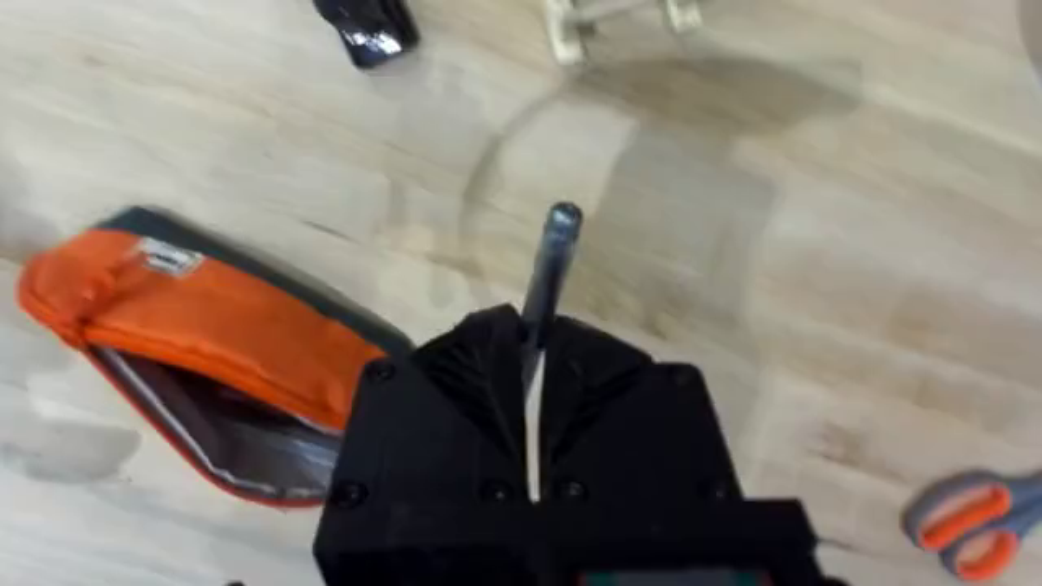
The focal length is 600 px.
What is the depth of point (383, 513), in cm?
12.5
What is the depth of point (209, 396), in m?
0.358
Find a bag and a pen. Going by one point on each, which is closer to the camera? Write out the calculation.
Bag: pixel (197, 327), depth: about 30.8 cm
Pen: pixel (552, 269), depth: about 17.9 cm
Depths: 17.9 < 30.8
Closer: pen
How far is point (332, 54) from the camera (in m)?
0.360
